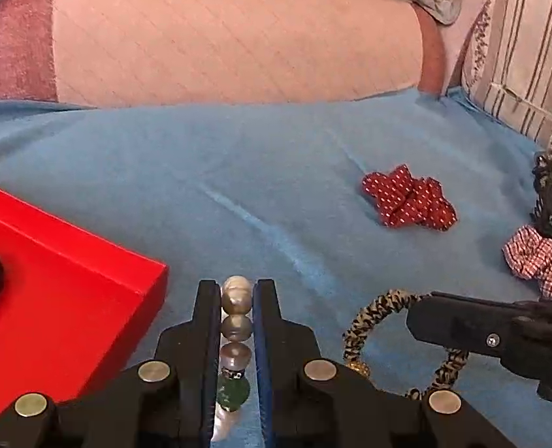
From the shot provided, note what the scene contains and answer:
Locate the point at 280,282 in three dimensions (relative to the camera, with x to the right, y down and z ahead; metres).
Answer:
(0.004, 0.043, 0.296)

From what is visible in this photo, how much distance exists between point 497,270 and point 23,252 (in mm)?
421

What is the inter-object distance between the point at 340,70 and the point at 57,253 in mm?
518

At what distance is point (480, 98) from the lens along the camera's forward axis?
0.71 meters

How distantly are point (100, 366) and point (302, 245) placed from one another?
0.20 m

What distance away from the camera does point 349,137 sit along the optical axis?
511 mm

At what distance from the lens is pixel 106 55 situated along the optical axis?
44.4cm

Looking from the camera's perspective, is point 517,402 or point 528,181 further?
point 528,181

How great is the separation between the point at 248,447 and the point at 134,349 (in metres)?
0.09

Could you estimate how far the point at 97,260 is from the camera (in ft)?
0.83

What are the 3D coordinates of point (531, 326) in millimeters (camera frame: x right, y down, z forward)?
(89, 37, 116)

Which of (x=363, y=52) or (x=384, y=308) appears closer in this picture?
(x=384, y=308)

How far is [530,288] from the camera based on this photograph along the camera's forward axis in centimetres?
34.7

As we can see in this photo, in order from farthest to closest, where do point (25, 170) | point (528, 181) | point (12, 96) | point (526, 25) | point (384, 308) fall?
point (526, 25)
point (528, 181)
point (12, 96)
point (25, 170)
point (384, 308)

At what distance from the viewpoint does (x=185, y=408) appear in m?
0.07

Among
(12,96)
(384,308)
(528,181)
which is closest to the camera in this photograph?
(384,308)

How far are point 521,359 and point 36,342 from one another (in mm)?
244

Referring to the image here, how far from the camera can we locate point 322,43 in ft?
1.89

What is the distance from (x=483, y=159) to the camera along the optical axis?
1.774 feet

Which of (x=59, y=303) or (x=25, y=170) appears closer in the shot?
(x=59, y=303)

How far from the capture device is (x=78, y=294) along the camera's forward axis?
0.24 metres

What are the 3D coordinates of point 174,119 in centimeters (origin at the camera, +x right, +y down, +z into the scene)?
(-12.0, -12.3, 45.5)

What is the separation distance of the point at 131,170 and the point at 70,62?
20.3cm
